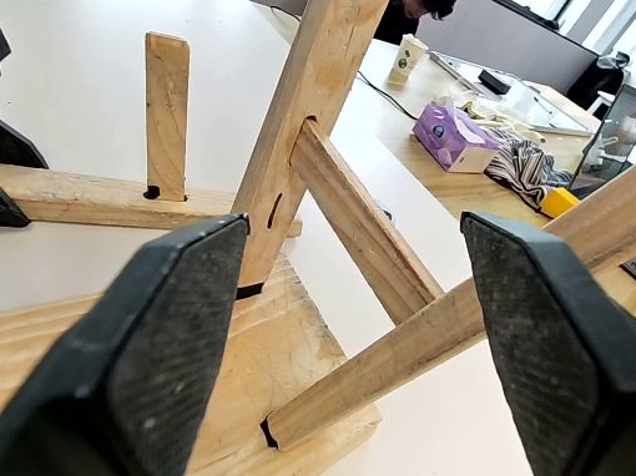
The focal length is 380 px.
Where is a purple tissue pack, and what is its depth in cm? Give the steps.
Location: (462, 146)
Opposite edges: (421, 112), (486, 167)
Span in the image = sqrt((486 - 421)^2 + (167 - 112)^2) = 85 px
Real span ≈ 14.9 cm
Depth = focal length * real span / span in the image = 380 * 14.9 / 85 = 66.6 cm
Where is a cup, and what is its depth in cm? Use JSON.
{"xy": [400, 74], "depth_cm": 96.4}
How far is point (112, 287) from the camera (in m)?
0.063
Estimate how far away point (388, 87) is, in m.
0.852
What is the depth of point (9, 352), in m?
0.193
